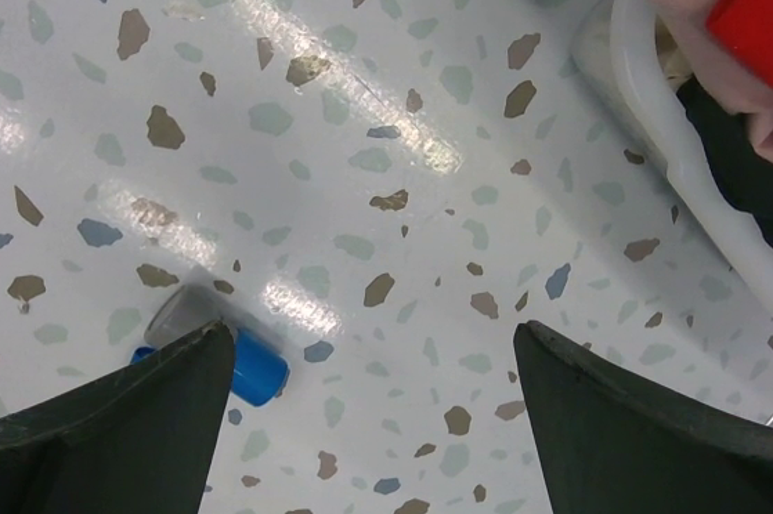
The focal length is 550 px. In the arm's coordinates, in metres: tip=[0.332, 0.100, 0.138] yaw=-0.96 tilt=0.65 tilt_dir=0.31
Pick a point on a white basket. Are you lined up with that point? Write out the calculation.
White basket: pixel (653, 112)
Where the gripper would land if lowered vertically: (319, 232)
Gap right in the picture ≈ 0.096 m
Gap up in the picture ≈ 0.056 m
Picture right, in the arm's axes = (cos(yaw), sin(yaw)) = (cos(-0.96), sin(-0.96)) = (0.574, -0.819)
Picture up, in the arm's axes = (-sin(yaw), cos(yaw)) = (0.819, 0.574)
Move = gap right * picture right + gap up * picture up = 0.096 * (0.574, -0.819) + 0.056 * (0.819, 0.574) = (0.101, -0.046) m
Goal = tip + move = (0.332, 0.100) + (0.101, -0.046) = (0.433, 0.054) m
Length of the move = sqrt(0.101^2 + (-0.046)^2) = 0.111 m
Lined up (within 0.02 m)? 0.111 >= 0.02, so no
